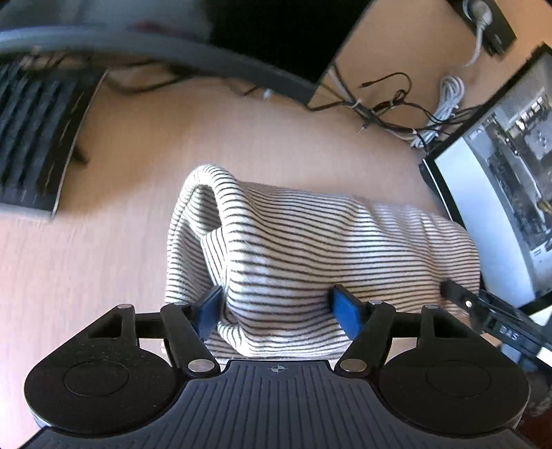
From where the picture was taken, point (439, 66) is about 32 centimetres away.
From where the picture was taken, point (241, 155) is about 25 centimetres away.
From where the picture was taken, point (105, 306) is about 13 centimetres away.
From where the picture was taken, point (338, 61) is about 33 centimetres away.
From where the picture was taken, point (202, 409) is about 4 centimetres away.
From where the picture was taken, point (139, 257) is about 16 centimetres away.
